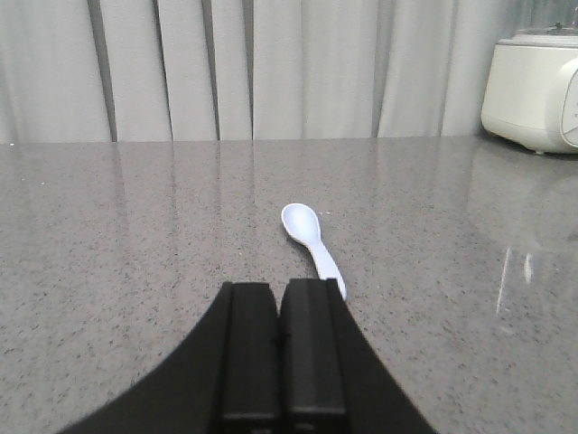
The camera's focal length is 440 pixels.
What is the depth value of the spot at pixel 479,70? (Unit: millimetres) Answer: It's about 806 millimeters away.
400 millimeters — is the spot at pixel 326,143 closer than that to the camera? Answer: No.
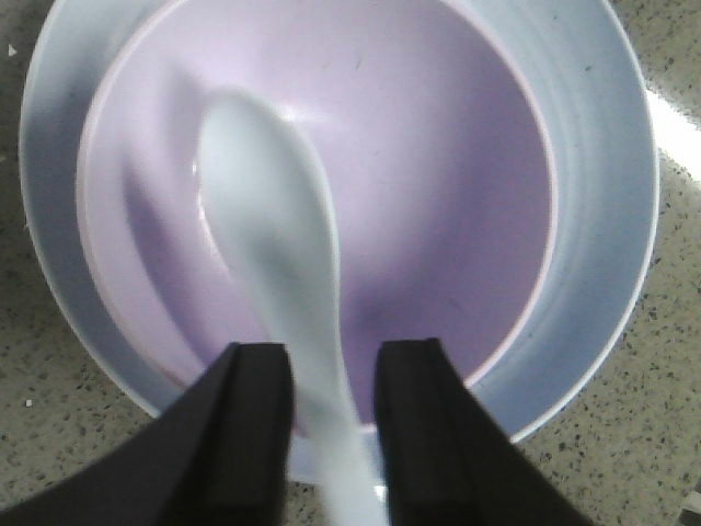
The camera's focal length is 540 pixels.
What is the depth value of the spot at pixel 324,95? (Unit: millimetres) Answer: It's about 200 millimeters away.
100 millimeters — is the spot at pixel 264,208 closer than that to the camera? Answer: No.
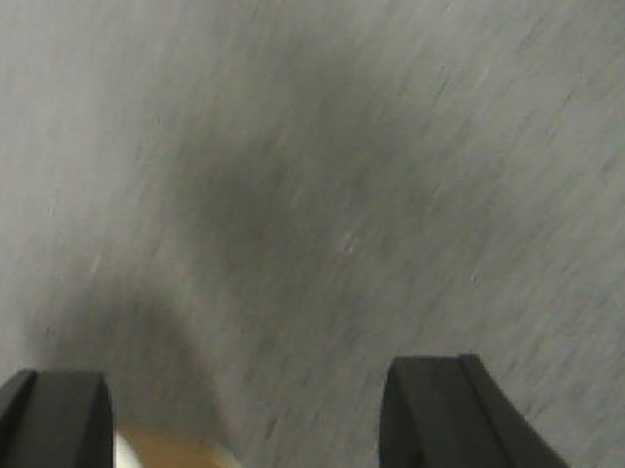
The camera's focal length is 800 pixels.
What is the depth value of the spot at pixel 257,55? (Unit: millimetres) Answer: It's about 433 millimeters away.
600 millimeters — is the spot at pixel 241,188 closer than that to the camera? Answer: Yes.
